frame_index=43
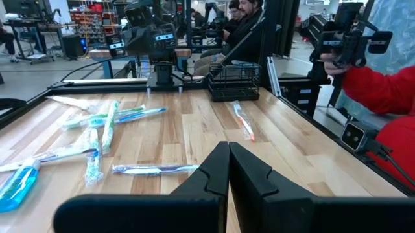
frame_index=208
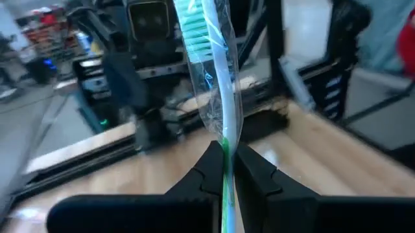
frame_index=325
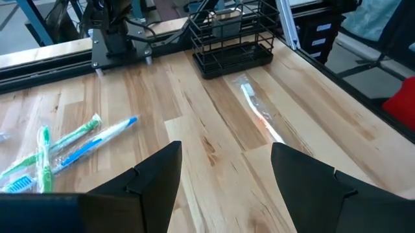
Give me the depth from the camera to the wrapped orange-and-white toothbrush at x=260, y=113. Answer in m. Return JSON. {"result_m": 0.344}
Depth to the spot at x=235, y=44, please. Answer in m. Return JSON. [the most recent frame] {"result_m": 0.459}
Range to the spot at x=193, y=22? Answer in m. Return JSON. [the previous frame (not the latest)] {"result_m": 0.088}
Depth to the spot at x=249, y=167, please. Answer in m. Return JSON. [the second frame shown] {"result_m": 0.076}
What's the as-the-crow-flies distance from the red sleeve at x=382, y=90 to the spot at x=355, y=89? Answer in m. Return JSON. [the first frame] {"result_m": 0.068}
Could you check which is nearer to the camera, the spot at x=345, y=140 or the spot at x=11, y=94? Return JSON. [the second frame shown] {"result": "spot at x=345, y=140"}
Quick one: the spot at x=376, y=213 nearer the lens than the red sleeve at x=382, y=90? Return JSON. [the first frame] {"result": true}
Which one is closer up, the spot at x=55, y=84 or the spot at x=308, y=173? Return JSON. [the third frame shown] {"result": "spot at x=308, y=173"}
